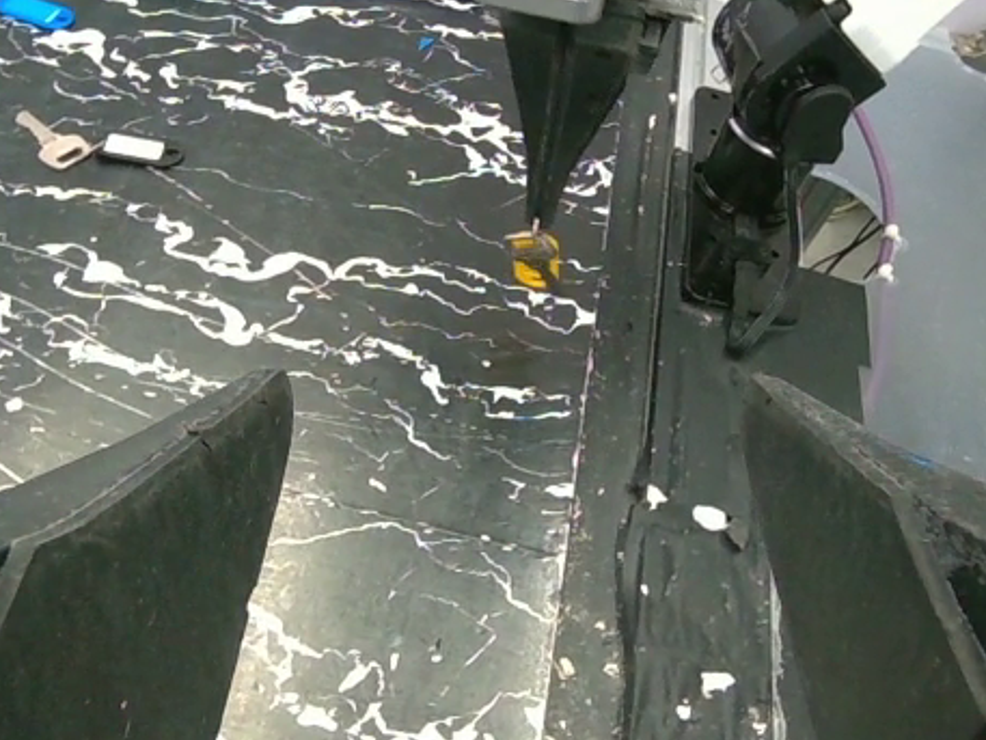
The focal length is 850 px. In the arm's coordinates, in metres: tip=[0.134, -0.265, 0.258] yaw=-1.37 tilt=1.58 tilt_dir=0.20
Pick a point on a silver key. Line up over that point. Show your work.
Silver key: at (59, 152)
Going straight down, the gripper lands at: (410, 727)
Error right in the picture ≈ -0.221 m
Error up in the picture ≈ 0.279 m
Picture right, in the arm's axes = (cos(yaw), sin(yaw)) = (cos(-1.37), sin(-1.37)) = (0.199, -0.980)
Picture up, in the arm's axes = (-sin(yaw), cos(yaw)) = (0.980, 0.199)
Move = error right × picture right + error up × picture up = -0.221 × (0.199, -0.980) + 0.279 × (0.980, 0.199) = (0.229, 0.272) m
New position = tip + move = (0.134, -0.265) + (0.229, 0.272) = (0.363, 0.007) m
Distance to move = √(0.229² + 0.272²) = 0.356 m
Lined up before moving (within 0.02 m)? 0.356 ≥ 0.02, so no
